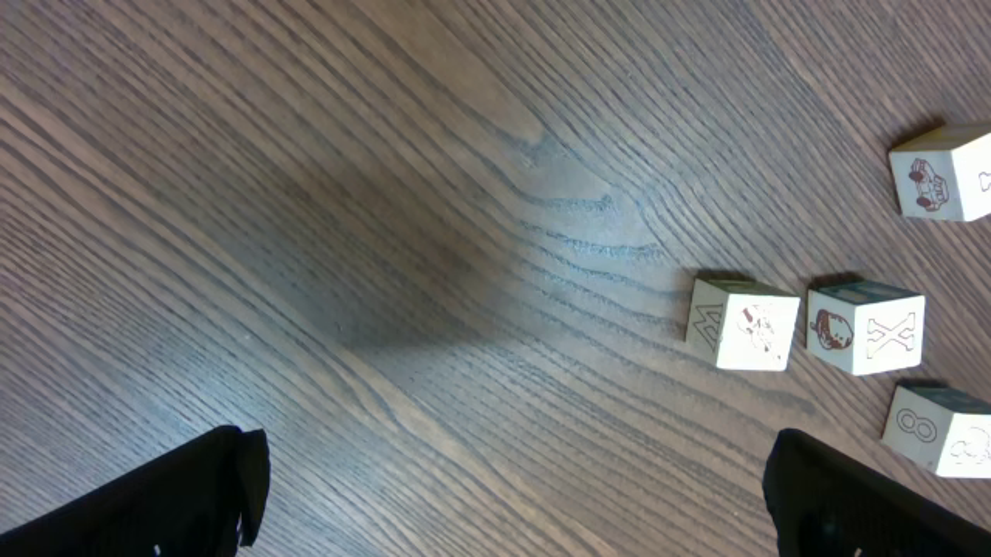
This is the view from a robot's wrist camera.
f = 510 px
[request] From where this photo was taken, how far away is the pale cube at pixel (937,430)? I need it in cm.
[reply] 22.2 centimeters
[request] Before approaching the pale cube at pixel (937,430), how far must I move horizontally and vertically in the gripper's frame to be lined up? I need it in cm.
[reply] 19.7 centimeters to the right, then 8.6 centimeters down
